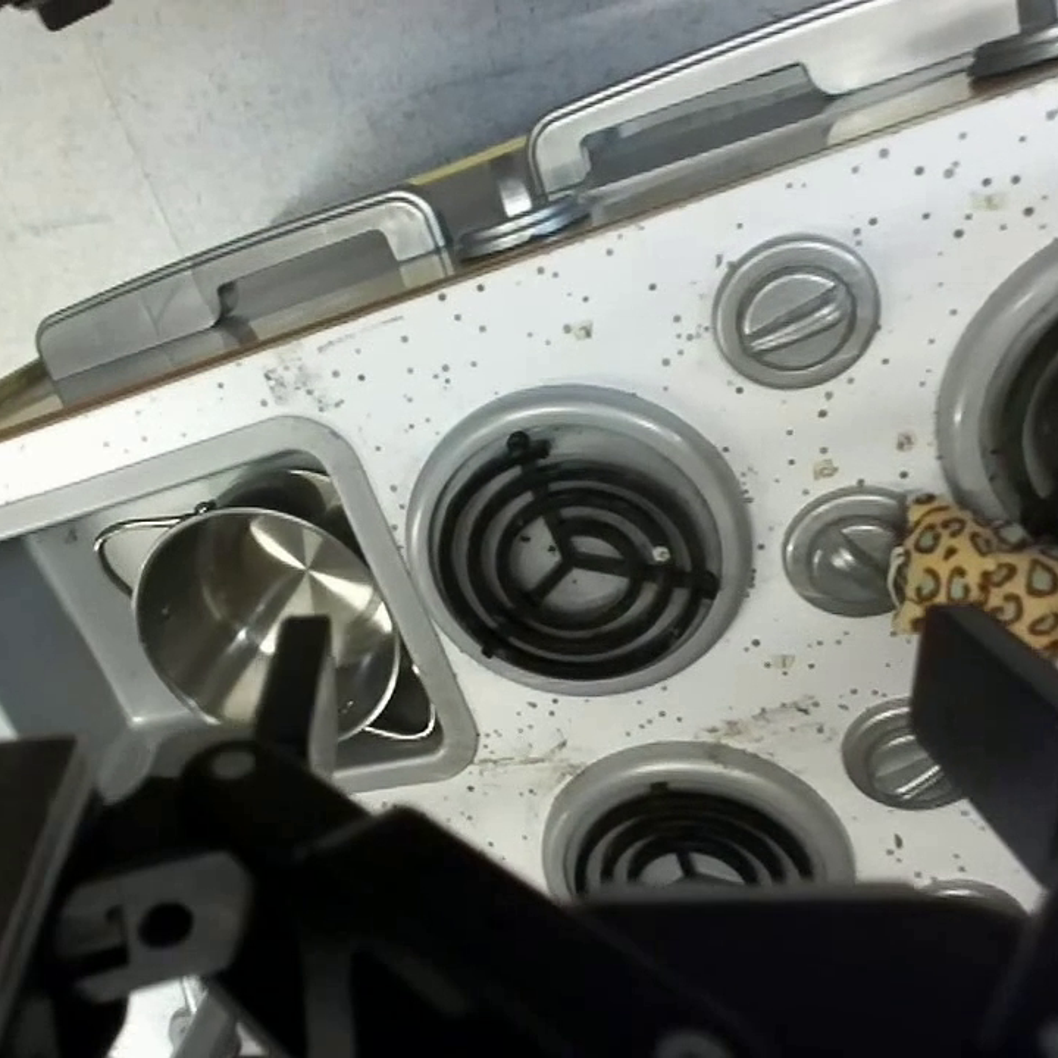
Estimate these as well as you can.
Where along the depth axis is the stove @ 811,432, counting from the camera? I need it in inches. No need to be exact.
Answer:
Depth: 15 in.
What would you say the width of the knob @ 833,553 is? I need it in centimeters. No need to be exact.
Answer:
Close to 4 cm.
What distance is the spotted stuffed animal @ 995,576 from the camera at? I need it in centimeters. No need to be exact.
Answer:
Estimated at 36 cm.
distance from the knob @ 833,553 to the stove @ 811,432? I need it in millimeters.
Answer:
It's about 46 mm.
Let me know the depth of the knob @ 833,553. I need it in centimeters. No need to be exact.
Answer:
About 39 cm from the camera.
